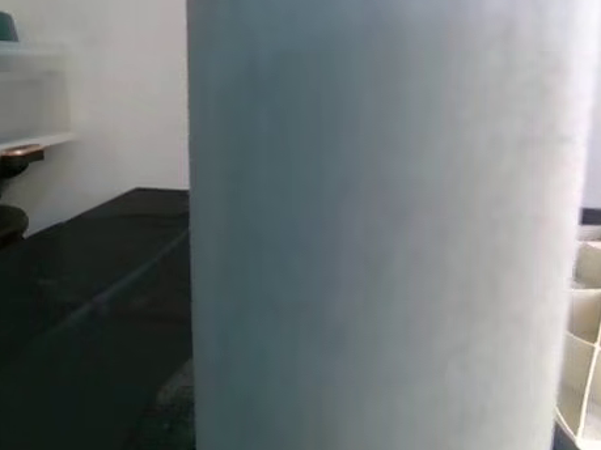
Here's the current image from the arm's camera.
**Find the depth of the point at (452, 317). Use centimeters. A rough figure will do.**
6 cm, roughly.

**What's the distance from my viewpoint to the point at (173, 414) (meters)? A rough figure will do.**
Maybe 0.07 m.

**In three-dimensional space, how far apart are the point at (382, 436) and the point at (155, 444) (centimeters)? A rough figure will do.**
3 cm

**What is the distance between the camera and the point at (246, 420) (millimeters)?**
Estimated at 66 mm.

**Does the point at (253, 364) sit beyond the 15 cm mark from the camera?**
nope

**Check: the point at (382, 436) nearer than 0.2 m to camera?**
yep

